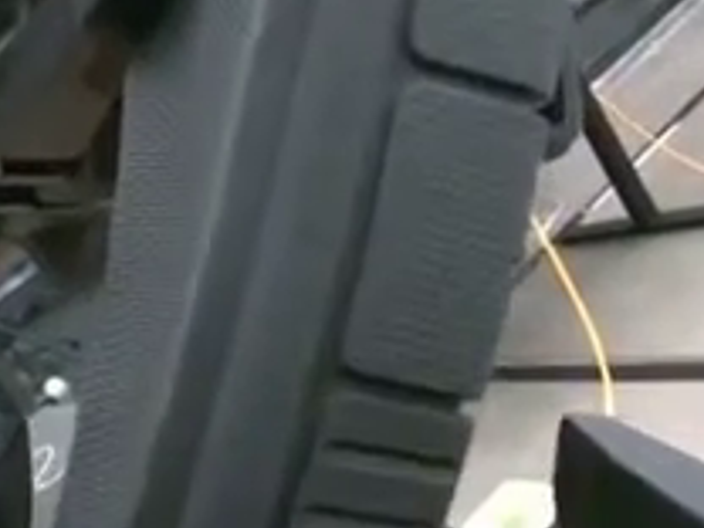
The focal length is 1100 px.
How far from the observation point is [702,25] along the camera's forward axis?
5.353m

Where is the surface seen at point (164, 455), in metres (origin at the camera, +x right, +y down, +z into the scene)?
(-0.016, 0.016, 0.091)

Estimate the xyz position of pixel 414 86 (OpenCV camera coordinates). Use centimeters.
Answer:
(0.5, -1.4, 9.0)

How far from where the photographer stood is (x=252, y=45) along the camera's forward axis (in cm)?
9.0

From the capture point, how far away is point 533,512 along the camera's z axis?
0.883 metres

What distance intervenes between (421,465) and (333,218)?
2.2 cm

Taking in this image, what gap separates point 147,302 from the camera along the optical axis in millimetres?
99

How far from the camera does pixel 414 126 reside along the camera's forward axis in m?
0.090

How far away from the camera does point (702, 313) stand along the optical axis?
310.1cm

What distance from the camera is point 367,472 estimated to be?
9.1 cm

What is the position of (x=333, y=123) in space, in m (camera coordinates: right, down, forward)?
(-0.002, -0.011, 0.089)

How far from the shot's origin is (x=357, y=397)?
90mm

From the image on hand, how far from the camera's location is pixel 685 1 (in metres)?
5.601
